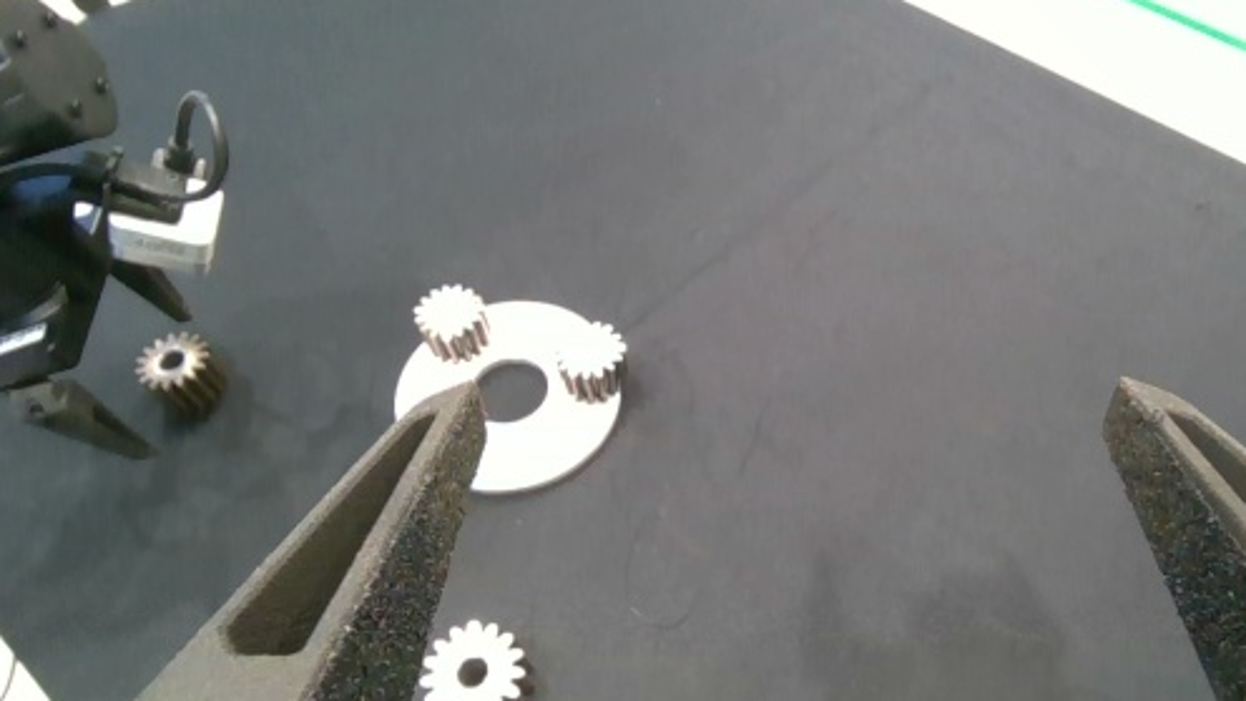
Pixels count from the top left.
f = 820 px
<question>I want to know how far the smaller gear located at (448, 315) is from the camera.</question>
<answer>It's 19.9in away.</answer>
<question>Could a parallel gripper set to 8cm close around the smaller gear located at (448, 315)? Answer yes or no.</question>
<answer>Yes.</answer>
